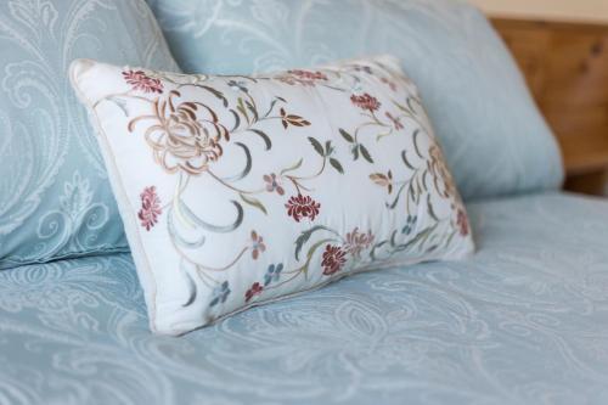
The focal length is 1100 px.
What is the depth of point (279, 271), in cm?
125.8
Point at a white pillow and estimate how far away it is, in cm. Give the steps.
Position in the image: (268, 181)
Opposite edges: (111, 174), (457, 192)
Size in pixels = √((457 − 111)² + (192 − 174)²) = 346 px
True size ≈ 40.0 cm
Depth = focal length × true size / size in pixels = 1100 × 40.0 / 346 = 127.2 cm
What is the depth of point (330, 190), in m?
1.30
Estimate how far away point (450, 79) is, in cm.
179.9
